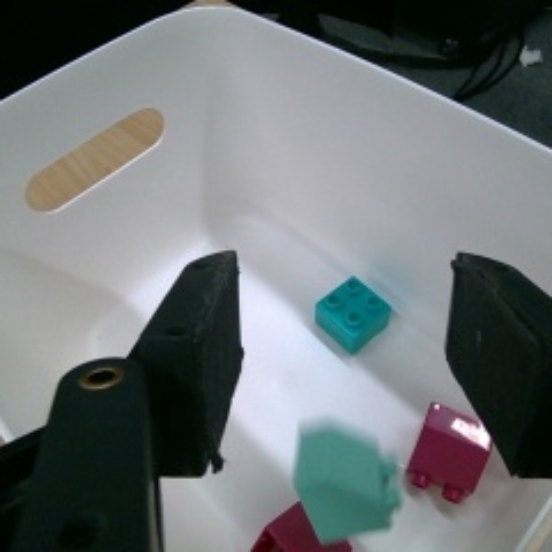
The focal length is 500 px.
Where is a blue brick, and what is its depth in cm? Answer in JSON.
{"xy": [350, 309], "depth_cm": 28.3}
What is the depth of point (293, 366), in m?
0.290
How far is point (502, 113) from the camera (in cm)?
134.7
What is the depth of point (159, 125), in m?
0.430
